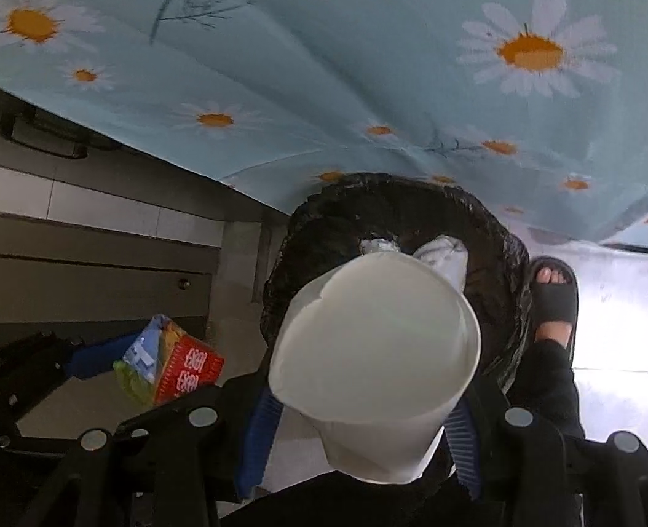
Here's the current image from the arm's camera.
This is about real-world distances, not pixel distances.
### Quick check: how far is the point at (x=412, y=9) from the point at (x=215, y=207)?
0.995 metres.

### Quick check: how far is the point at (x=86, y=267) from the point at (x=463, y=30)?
0.817 metres.

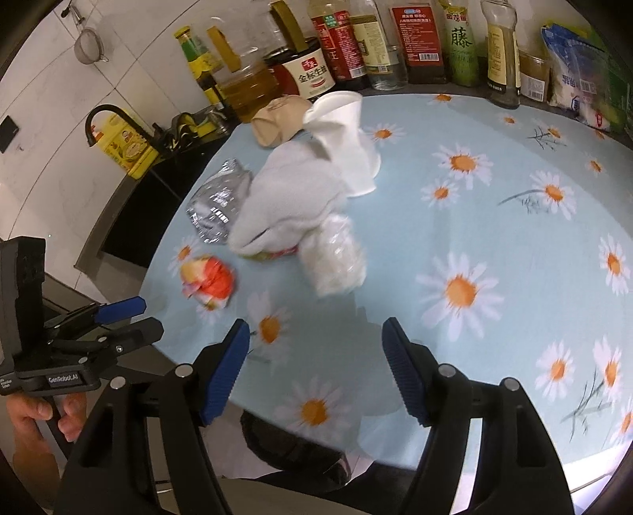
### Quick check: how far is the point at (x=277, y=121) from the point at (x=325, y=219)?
0.203 metres.

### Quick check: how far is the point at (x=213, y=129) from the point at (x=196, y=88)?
0.162 metres.

